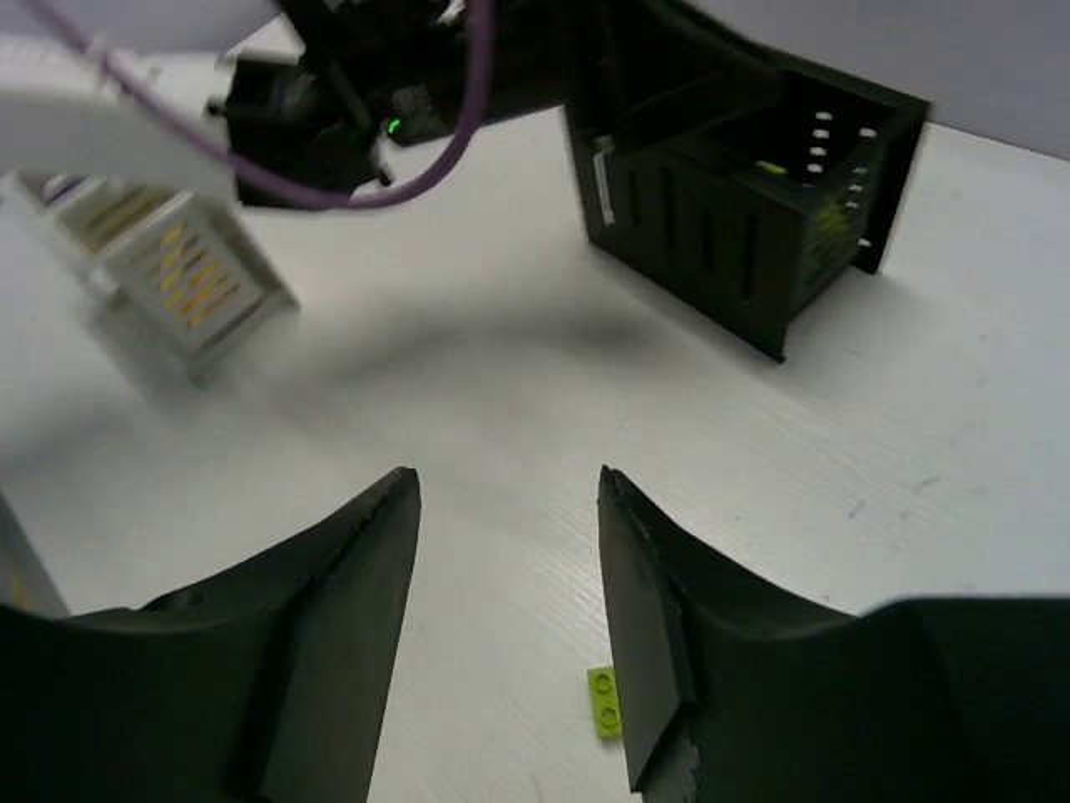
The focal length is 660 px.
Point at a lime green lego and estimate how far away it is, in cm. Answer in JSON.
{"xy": [599, 678], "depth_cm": 33.8}
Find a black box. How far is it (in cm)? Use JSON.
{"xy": [744, 213], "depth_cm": 35.9}
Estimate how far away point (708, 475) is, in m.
0.400
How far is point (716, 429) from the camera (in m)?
0.416
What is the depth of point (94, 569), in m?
0.456
